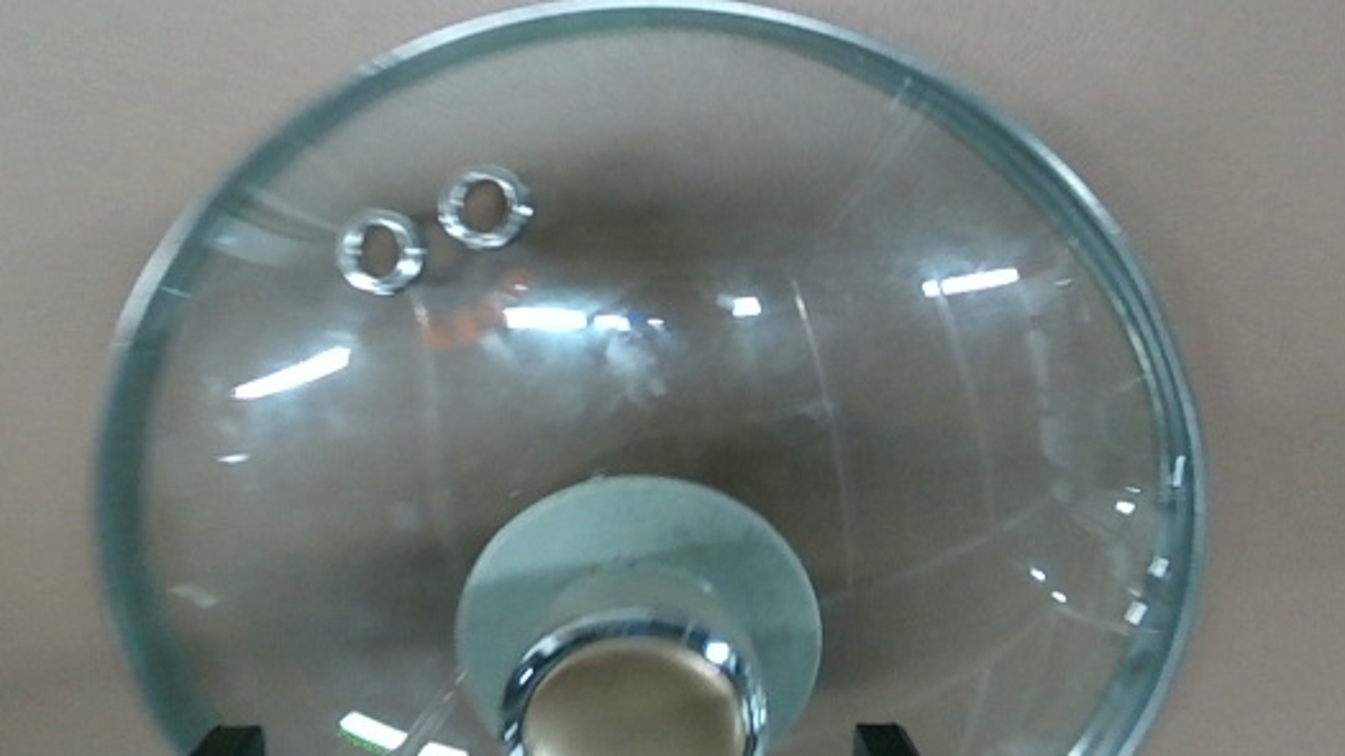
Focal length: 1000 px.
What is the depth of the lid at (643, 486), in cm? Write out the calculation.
Real span ~ 23.8 cm
Edges: (101, 486), (1200, 486)
Span in pixels = 1200 - 101 = 1099 px
Distance = focal length * real span / span in pixels = 1000 * 23.8 / 1099 = 21.7 cm
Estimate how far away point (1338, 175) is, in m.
0.194
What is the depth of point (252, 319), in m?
0.206
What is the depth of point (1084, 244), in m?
0.197
